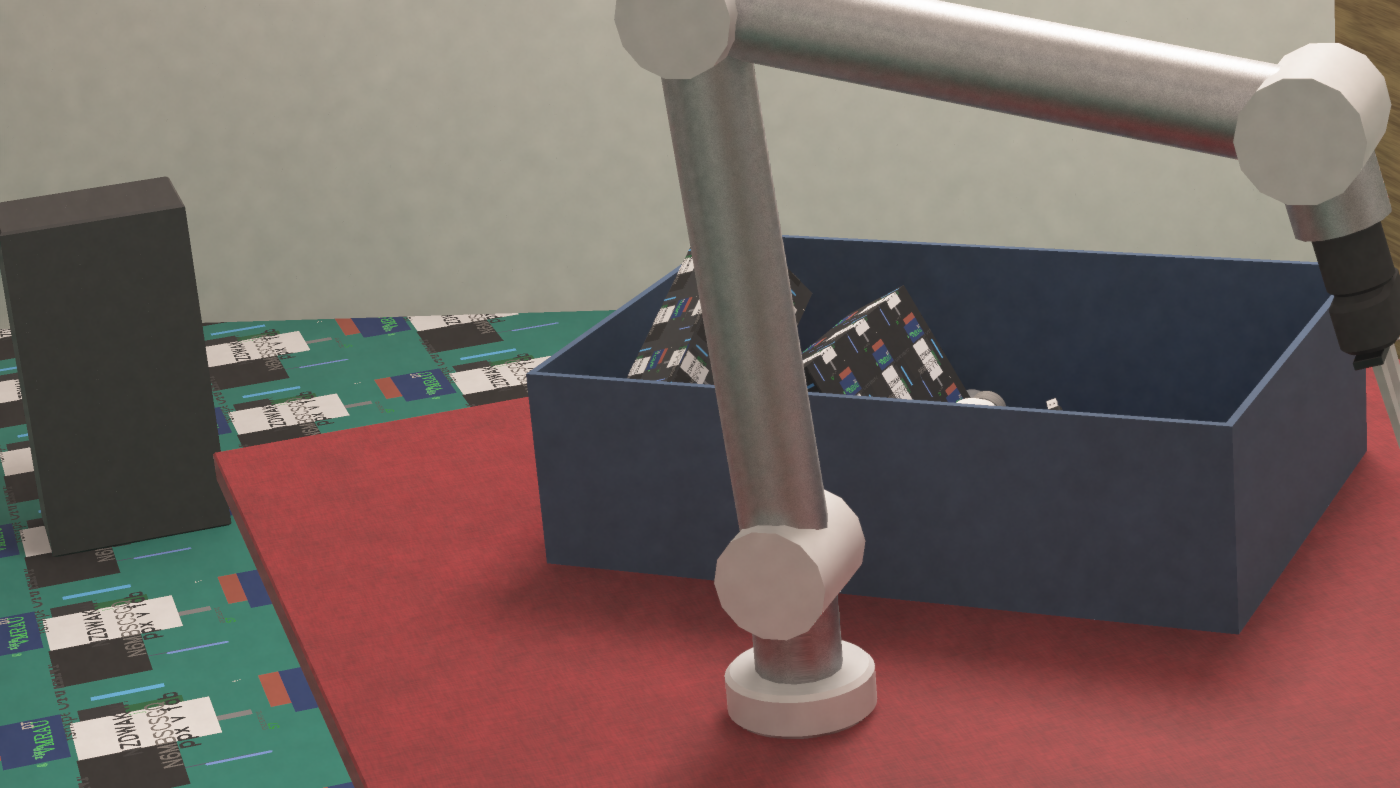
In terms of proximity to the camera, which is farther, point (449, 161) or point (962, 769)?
point (449, 161)

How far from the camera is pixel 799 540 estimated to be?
7.429 ft

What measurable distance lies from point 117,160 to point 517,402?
9.366 ft

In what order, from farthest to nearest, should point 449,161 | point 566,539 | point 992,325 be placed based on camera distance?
point 449,161
point 992,325
point 566,539

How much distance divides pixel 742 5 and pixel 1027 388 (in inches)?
31.81

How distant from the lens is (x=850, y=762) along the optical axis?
226.7 centimetres

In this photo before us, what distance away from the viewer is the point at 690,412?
2558 millimetres

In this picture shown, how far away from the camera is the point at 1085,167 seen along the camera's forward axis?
5.452 metres

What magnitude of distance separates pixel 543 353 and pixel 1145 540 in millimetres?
3133

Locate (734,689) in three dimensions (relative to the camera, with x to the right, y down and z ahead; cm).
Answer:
(2.5, 21.7, 232.5)

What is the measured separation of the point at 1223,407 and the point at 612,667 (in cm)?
65.6

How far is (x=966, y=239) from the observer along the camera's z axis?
5.532 m

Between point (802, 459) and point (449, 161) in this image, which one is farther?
point (449, 161)

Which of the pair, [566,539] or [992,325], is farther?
[992,325]

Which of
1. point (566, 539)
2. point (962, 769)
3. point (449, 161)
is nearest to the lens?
point (962, 769)

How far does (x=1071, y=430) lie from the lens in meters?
2.417

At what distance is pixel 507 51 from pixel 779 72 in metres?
0.483

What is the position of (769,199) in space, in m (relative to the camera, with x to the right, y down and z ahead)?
(0.049, -0.137, 2.220)

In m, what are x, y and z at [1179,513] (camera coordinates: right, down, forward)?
(0.364, 0.091, 2.402)

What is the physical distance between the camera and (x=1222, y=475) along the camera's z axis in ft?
7.794

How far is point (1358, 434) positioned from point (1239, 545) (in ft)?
1.197

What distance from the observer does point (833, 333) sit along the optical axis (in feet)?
8.819

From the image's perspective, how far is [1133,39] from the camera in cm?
208.6
